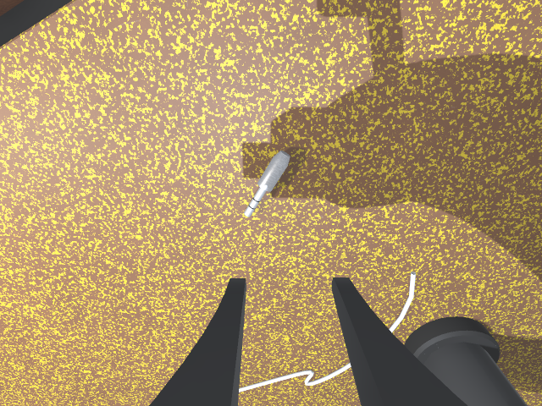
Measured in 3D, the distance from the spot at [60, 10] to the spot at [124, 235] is 17.0 cm.
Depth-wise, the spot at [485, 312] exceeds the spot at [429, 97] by 8.7 cm.
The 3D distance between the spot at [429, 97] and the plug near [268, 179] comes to 12.8 cm.
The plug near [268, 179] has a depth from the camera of 20.7 cm.
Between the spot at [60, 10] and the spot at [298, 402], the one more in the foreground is the spot at [60, 10].
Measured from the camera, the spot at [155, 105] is 19.8 cm away.
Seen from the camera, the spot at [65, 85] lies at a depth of 19.3 cm.
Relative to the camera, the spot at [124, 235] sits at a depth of 24.7 cm.
